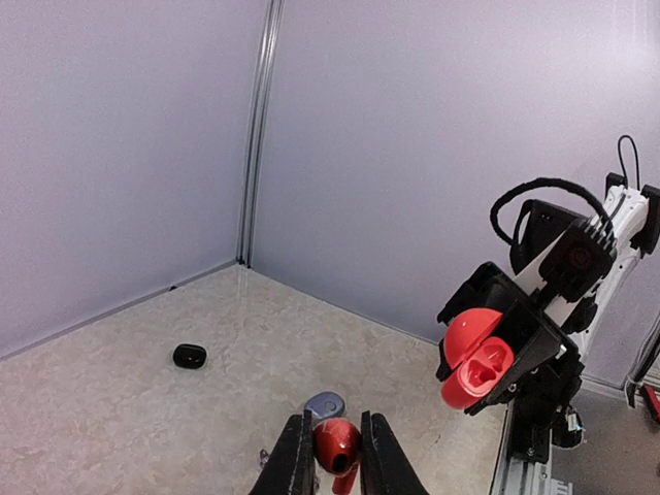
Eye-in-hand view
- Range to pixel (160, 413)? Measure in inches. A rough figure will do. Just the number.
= 17
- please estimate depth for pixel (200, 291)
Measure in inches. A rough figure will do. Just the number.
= 30
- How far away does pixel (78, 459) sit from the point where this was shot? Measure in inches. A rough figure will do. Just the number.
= 13
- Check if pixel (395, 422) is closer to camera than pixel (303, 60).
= Yes.
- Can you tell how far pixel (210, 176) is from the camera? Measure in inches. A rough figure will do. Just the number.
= 32
